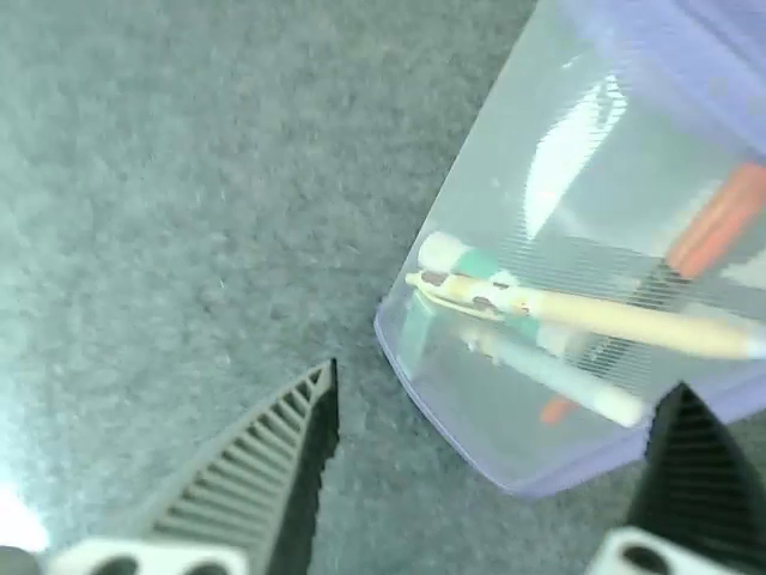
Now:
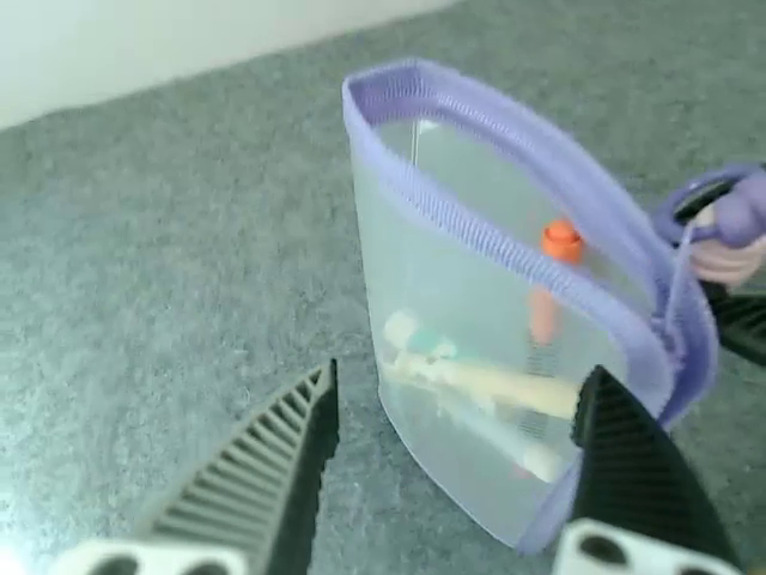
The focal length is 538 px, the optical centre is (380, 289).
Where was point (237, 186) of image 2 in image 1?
[247, 38]
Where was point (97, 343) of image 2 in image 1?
[59, 189]
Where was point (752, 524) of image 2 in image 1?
hidden
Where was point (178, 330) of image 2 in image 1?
[154, 195]
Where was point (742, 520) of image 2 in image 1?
hidden
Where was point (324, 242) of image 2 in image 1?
[336, 132]
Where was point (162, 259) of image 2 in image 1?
[146, 107]
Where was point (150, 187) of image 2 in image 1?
[144, 14]
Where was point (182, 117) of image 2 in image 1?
out of view
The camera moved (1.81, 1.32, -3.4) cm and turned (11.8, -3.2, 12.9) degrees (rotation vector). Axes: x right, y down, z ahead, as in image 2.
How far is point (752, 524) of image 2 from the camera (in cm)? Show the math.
Match in image 1: hidden, so can't triangulate
Depth by eye ≈ 28.7 cm
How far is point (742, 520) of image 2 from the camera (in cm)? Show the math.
Match in image 1: hidden, so can't triangulate
Depth by eye ≈ 28.9 cm
